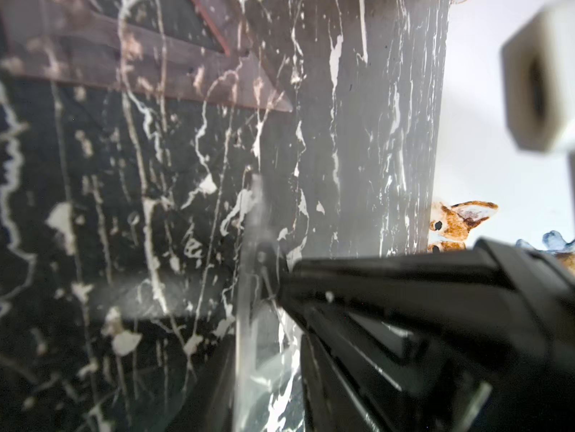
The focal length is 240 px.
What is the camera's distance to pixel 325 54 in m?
0.13

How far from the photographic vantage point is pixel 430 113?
366 mm

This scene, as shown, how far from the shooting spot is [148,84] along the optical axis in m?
0.06

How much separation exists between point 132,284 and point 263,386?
8.6 cm

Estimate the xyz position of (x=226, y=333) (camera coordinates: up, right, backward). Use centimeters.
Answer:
(-4.4, -2.5, -9.5)

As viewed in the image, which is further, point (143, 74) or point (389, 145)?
point (389, 145)

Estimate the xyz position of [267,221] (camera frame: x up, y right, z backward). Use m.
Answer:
(-0.002, -0.010, -0.106)

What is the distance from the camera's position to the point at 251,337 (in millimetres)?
107

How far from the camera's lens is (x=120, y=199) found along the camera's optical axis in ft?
0.20

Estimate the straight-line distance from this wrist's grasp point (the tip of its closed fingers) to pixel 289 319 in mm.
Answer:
34

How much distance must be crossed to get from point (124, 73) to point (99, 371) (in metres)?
0.07

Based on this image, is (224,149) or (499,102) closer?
(224,149)

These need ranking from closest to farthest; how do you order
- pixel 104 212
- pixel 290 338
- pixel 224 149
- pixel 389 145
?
pixel 104 212 → pixel 224 149 → pixel 290 338 → pixel 389 145

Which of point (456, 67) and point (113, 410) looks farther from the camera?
point (456, 67)

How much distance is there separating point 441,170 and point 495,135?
0.290 feet

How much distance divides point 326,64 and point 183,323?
13.4 cm

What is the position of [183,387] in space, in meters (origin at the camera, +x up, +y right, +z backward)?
(-0.055, -0.036, -0.082)

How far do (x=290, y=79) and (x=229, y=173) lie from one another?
5.4 cm

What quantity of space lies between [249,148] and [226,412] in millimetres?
86

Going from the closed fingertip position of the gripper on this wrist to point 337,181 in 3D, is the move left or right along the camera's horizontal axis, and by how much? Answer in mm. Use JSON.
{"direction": "right", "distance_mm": 38}

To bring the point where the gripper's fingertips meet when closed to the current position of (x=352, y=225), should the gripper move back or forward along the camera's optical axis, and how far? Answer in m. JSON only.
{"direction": "forward", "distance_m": 0.085}

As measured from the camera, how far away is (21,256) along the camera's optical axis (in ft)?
0.15

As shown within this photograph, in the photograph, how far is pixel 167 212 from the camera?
0.07 meters

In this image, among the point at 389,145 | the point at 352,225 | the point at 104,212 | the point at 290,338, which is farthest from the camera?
the point at 389,145

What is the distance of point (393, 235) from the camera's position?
10.88 inches

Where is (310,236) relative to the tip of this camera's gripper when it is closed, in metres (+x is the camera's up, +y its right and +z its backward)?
(0.038, 0.019, -0.041)

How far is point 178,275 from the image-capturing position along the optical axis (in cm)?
7.6
